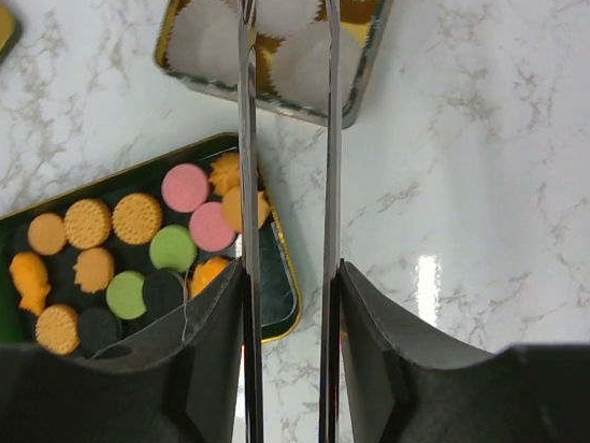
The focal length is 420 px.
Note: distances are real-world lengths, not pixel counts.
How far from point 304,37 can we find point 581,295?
299 millimetres

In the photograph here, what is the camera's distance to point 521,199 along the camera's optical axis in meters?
0.331

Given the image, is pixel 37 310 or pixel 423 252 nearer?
pixel 423 252

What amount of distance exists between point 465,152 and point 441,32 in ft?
0.334

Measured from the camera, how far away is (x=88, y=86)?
41.8 cm

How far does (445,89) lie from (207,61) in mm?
209

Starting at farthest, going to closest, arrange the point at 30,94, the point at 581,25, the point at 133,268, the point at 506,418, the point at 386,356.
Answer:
the point at 30,94 → the point at 133,268 → the point at 581,25 → the point at 386,356 → the point at 506,418

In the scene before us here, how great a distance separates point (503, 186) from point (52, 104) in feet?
1.438

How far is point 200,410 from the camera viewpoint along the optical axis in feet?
0.250

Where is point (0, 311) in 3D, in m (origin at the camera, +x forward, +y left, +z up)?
(0.423, 0.298, -0.091)

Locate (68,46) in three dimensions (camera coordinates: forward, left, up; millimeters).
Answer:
(424, 233, 179)

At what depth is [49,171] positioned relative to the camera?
42.9cm

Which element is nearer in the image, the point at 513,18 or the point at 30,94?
the point at 513,18

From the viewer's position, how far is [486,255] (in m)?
0.338

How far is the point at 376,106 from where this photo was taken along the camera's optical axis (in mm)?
356

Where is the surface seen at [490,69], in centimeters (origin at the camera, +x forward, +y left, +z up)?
(33.5, -15.9, 12.3)

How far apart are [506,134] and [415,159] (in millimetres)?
73

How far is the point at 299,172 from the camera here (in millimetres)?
371

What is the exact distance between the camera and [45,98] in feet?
1.410

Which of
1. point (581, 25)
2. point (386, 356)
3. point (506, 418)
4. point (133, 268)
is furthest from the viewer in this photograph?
point (133, 268)

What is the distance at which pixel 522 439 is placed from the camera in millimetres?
34

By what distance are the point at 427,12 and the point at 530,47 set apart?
8.7cm

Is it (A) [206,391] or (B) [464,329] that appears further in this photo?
(B) [464,329]
